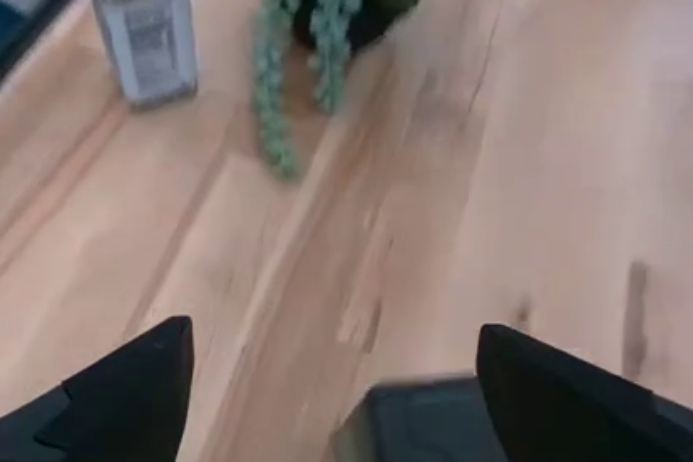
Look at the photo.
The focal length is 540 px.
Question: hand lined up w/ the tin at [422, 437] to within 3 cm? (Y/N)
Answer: N

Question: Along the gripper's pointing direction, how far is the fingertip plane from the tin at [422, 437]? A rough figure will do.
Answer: 3 cm ahead.

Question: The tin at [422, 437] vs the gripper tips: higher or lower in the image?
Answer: In the image, the tin at [422, 437] appears lower than the gripper tips.

